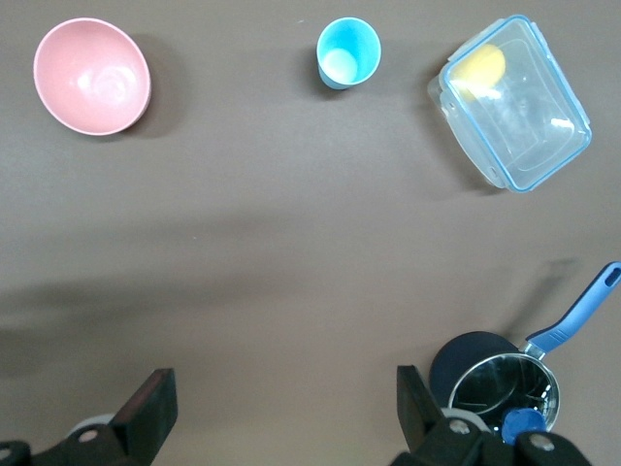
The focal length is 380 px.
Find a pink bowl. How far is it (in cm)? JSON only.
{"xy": [91, 70], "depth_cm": 48.4}
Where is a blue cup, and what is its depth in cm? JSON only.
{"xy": [347, 44], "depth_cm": 50.3}
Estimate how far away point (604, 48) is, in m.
0.547
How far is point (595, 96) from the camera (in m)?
0.558
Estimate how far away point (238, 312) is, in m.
0.570
